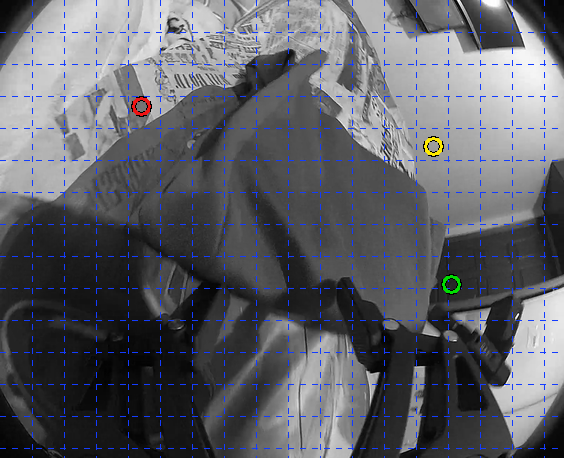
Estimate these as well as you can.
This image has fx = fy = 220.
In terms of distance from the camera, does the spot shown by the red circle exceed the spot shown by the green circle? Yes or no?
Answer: no
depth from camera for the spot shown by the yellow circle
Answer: approx. 47.6 inches
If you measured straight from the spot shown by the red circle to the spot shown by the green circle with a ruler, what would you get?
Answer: approx. 87.6 inches
